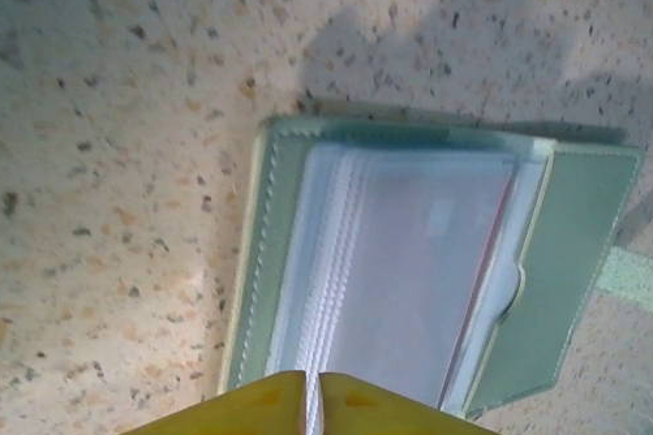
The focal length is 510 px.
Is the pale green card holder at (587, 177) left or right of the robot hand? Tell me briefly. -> Should be right.
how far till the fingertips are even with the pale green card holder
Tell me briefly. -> Roughly 8.8 cm.
